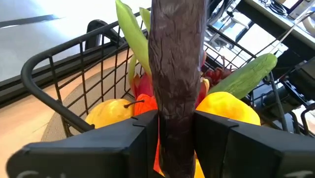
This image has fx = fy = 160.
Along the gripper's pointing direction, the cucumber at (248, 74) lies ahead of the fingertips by 15 cm.
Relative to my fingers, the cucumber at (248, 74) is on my right.
